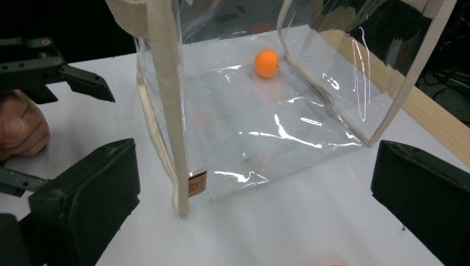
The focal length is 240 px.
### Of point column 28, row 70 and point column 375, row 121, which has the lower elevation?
point column 375, row 121

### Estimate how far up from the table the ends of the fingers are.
approximately 14.3 cm

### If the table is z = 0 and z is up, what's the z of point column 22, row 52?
approximately 11.6 cm

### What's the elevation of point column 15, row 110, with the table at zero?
approximately 8.4 cm

